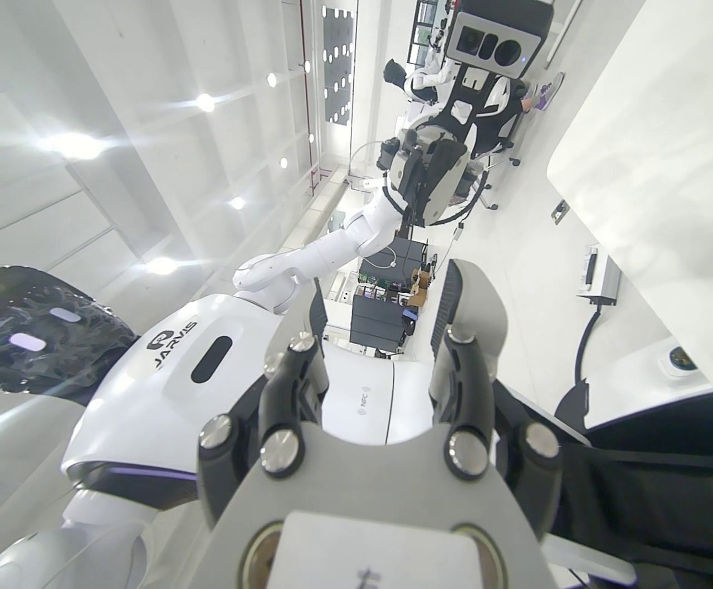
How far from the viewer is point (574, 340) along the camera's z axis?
122.2cm

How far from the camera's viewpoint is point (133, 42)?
3.366 meters

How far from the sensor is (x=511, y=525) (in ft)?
0.159

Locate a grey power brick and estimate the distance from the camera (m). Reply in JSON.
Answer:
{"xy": [600, 278], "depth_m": 1.084}

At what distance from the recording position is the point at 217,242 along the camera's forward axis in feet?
17.057

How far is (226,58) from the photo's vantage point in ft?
14.567

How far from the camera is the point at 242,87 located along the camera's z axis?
4820 mm

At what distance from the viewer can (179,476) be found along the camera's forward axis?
0.298 metres

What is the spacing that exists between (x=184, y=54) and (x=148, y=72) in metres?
0.682

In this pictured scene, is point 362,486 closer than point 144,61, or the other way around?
point 362,486

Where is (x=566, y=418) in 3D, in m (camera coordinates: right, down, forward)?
(0.561, 0.426, 0.741)

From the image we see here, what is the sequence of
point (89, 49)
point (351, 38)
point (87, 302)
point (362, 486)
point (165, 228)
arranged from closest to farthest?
1. point (362, 486)
2. point (87, 302)
3. point (89, 49)
4. point (165, 228)
5. point (351, 38)

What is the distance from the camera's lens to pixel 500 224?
237.3cm

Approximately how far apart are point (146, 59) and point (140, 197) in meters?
1.943

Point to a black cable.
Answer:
[585, 339]

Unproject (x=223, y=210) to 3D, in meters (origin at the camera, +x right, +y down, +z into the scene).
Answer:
(-3.206, -1.349, 5.141)

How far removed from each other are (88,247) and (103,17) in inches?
118.05

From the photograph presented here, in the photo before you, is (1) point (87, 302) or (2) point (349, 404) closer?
(2) point (349, 404)

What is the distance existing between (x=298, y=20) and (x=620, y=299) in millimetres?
7871
